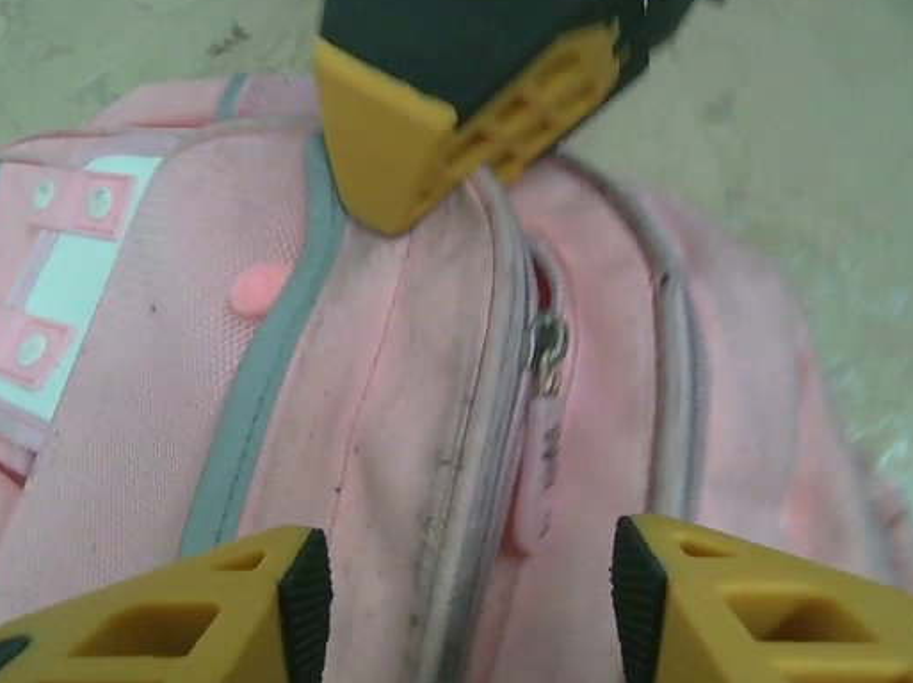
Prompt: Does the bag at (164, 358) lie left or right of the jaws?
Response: To grasp the bag at (164, 358), the jaws have to slide left.

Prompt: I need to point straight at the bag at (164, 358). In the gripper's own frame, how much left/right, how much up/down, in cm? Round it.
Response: To line the gripper up with the bag at (164, 358) in its own frame, it should move 8 cm left and 2 cm down.

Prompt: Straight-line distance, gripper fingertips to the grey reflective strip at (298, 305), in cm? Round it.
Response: The grey reflective strip at (298, 305) sits 8 cm from the gripper's fingertips.

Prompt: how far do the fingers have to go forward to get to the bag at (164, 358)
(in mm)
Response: Counting only the direction the gripper points, the bag at (164, 358) is ahead of the jaw tips by 85 mm.

